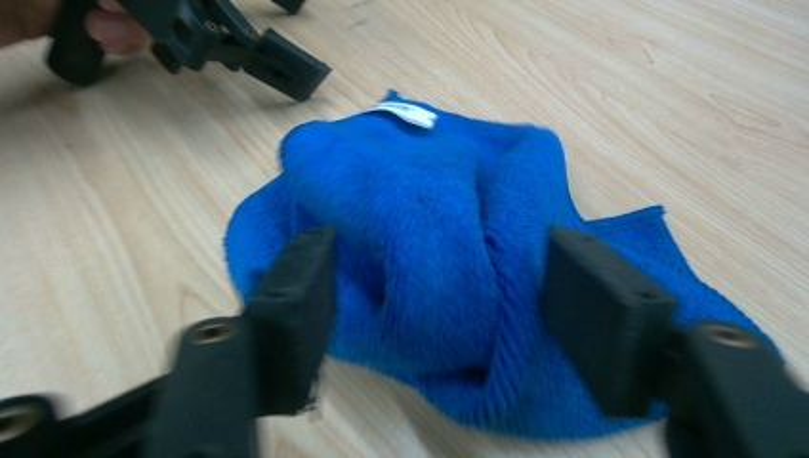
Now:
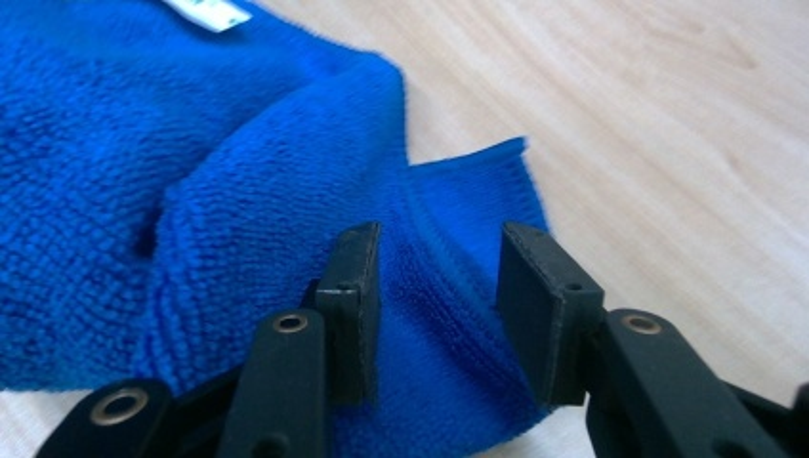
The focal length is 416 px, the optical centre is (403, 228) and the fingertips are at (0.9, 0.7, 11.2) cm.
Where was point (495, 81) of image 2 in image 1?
[622, 162]
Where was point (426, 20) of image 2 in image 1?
[559, 116]
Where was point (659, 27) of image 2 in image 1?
[743, 122]
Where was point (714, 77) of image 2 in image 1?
[798, 160]
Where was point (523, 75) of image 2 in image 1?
[643, 158]
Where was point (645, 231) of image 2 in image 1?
[769, 279]
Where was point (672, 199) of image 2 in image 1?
[786, 256]
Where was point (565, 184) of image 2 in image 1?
[695, 241]
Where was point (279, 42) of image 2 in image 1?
[450, 128]
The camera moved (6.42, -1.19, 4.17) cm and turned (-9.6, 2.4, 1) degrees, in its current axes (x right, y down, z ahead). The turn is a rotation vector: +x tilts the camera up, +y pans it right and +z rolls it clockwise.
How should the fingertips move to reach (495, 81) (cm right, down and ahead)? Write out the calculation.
Match in image 1: (622, 162)
Lens distortion: small
Corrected for the turn = (622, 162) rotated by (9.6, -2.4, -1) degrees = (607, 86)
Parallax in x = 607 - 495 = 112 px
Pixels from centre = 607 - 403 = 204 px
Depth = (focal length * move right - pixels from centre * move ahead) / parallax = (416 * 6.42 - 204 * 4.17) / 112 = (2670.72 - 850.68) / 112 = 1820.04 / 112 = 16.3 cm
Right of the camera = (x - centre x) * depth / focal length = (495 - 403) * 16.3 / 416 = 3.6 cm
Down from the camera = (y - centre y) * depth / focal length = (81 - 228) * 16.3 / 416 = -5.8 cm
From the fingertips = (right, down, depth) - fingertips = (3.6, -5.8, 16.3) - (0.9, 0.7, 11.2) = (2.7, -6.5, 5.1) cm
Would the fingertips close on that exact spot? no
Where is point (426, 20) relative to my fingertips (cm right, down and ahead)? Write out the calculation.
Match in image 1: (559, 116)
Lens distortion: small
Corrected for the turn = (559, 116) rotated by (9.6, -2.4, -1) degrees = (546, 37)
Parallax in x = 546 - 426 = 120 px
Pixels from centre = 546 - 403 = 143 px
Depth = (focal length * move right - pixels from centre * move ahead) / parallax = (416 * 6.42 - 143 * 4.17) / 120 = (2670.72 - 596.31) / 120 = 2074.41 / 120 = 17.3 cm
Right of the camera = (x - centre x) * depth / focal length = (426 - 403) * 17.3 / 416 = 1.0 cm
Down from the camera = (y - centre y) * depth / focal length = (20 - 228) * 17.3 / 416 = -8.7 cm
From the fingertips = (right, down, depth) - fingertips = (1.0, -8.7, 17.3) - (0.9, 0.7, 11.2) = (0.1, -9.4, 6.1) cm
Would the fingertips close on that exact spot? no
